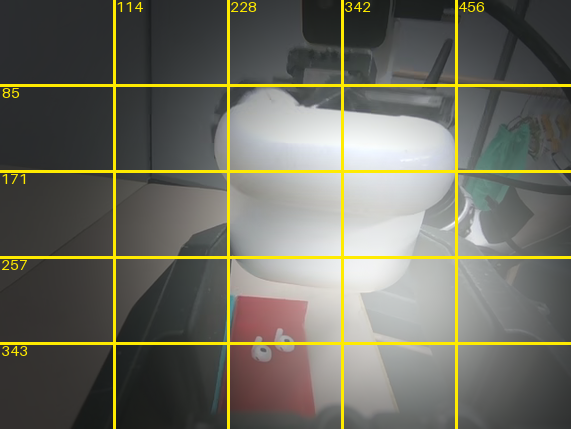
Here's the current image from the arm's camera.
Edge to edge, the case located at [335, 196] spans 48 millimeters.
